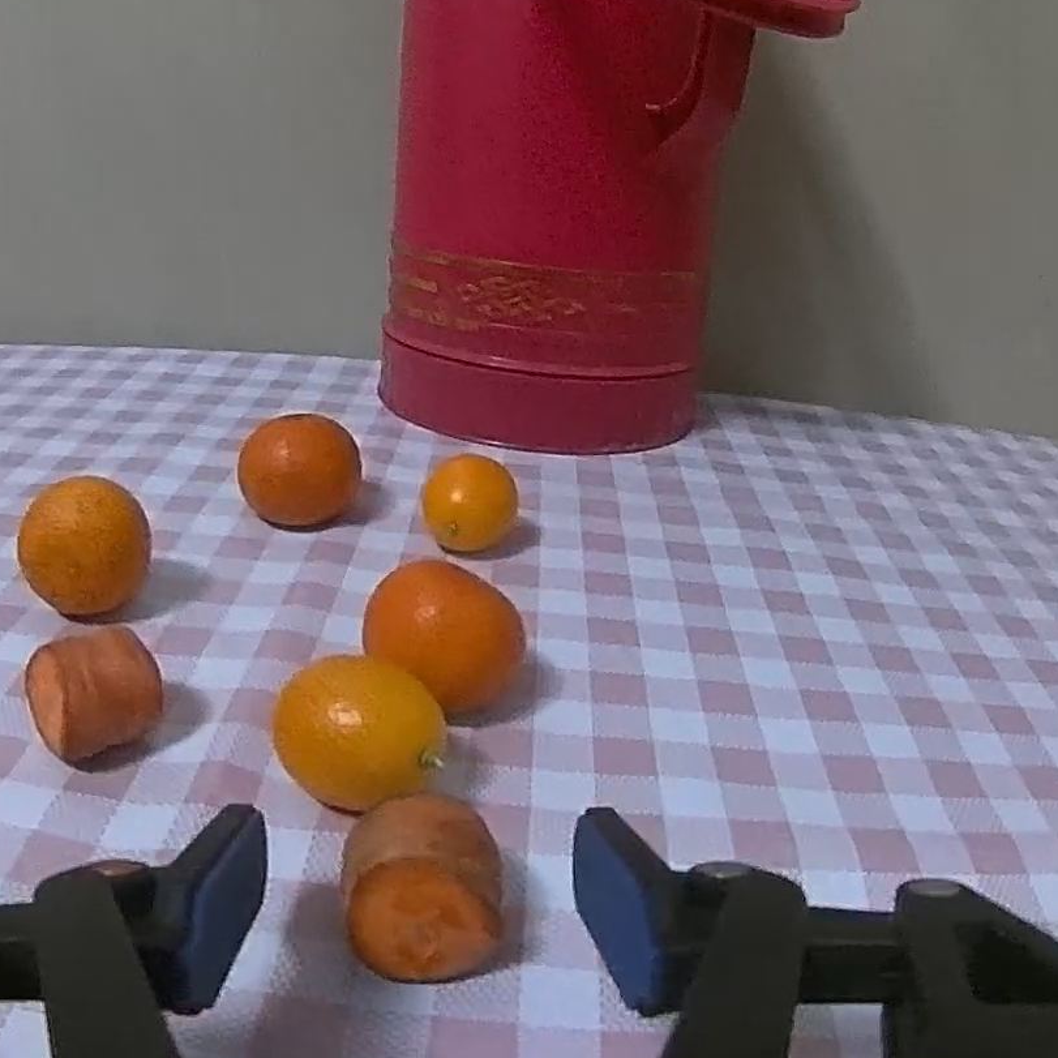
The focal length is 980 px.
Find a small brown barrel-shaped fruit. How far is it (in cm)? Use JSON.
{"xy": [422, 881], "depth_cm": 15.8}
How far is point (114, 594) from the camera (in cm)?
26.5
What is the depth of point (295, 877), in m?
0.189
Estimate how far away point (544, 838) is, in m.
0.203
